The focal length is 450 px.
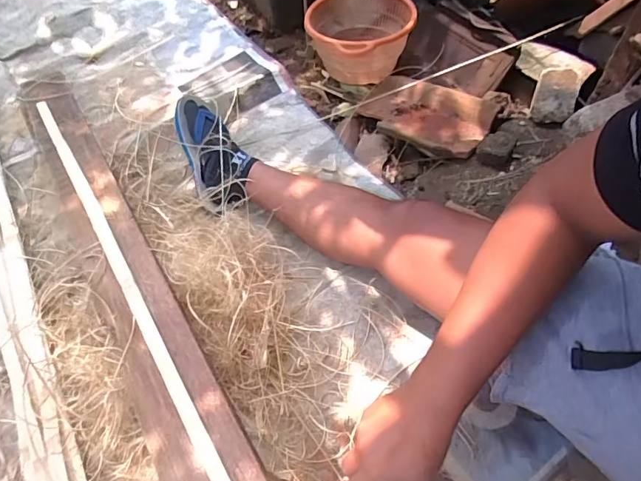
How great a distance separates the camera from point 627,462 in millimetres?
439

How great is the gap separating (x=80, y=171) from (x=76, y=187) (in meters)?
0.046

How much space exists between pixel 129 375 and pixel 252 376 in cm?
16.9

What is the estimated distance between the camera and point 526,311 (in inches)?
17.38

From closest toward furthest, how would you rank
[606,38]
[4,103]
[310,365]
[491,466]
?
[491,466] < [310,365] < [606,38] < [4,103]

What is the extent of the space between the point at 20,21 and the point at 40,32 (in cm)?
9.6

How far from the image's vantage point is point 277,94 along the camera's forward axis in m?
1.080

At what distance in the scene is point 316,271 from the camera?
79.4 centimetres

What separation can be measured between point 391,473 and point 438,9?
1.006 m

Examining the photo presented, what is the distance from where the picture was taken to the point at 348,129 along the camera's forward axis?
1033 millimetres

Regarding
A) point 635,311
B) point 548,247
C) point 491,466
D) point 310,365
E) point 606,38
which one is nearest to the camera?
point 548,247

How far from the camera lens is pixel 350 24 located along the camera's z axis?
3.766 feet

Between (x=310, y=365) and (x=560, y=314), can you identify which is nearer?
(x=560, y=314)

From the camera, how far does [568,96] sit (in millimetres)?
899

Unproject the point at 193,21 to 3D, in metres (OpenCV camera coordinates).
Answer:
(-0.351, -0.602, 1.229)

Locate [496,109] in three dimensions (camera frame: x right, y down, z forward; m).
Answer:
(0.367, -0.275, 0.955)

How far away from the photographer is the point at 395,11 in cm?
110.5

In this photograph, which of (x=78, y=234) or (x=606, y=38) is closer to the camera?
(x=78, y=234)

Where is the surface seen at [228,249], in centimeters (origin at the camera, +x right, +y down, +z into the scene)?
(-14.6, 1.3, 71.0)

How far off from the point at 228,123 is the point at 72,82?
0.439 metres

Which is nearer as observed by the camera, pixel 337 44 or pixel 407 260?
pixel 407 260

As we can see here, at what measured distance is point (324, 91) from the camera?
1108 millimetres

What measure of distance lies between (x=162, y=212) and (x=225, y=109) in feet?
0.992
